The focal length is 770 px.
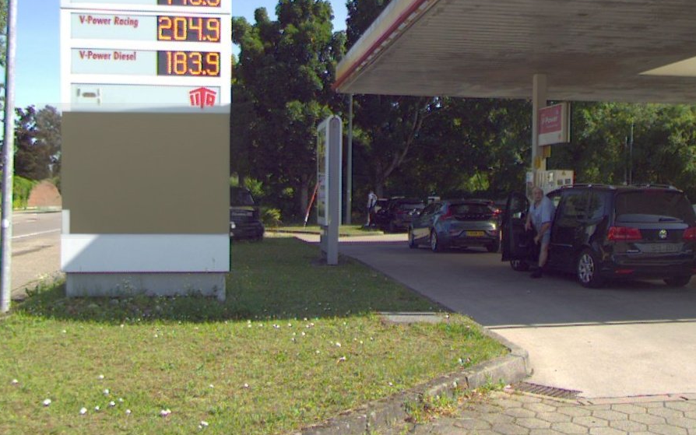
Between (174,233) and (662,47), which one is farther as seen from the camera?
(662,47)

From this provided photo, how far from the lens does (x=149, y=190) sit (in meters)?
9.26

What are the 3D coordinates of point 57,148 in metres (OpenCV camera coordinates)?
(-3.45, -0.79, 9.02)

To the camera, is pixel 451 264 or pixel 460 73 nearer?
pixel 451 264

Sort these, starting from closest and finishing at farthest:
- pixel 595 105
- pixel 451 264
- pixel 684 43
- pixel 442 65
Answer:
1. pixel 451 264
2. pixel 684 43
3. pixel 442 65
4. pixel 595 105

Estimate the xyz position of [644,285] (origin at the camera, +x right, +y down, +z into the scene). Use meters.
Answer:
(4.13, 0.91, 10.79)

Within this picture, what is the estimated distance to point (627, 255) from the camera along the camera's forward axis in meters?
11.6

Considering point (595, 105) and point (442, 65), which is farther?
point (595, 105)

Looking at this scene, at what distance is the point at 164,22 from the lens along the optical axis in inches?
361

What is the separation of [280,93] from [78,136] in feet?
97.4

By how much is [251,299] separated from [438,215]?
1162cm

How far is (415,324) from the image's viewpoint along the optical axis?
7.00 meters

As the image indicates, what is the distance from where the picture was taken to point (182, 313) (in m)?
7.48

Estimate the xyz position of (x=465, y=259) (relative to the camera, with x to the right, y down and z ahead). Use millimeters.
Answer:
(2213, 760, 14432)

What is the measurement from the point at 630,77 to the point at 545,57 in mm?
4972

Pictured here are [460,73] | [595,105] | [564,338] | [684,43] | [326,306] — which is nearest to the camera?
[564,338]

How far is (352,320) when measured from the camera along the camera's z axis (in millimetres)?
7273

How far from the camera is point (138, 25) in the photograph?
30.0ft

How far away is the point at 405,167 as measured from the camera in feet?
157

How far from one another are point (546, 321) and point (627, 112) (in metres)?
30.5

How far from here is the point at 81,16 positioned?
29.7 ft

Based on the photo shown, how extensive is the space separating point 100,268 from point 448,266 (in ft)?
20.1

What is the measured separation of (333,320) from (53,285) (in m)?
3.69
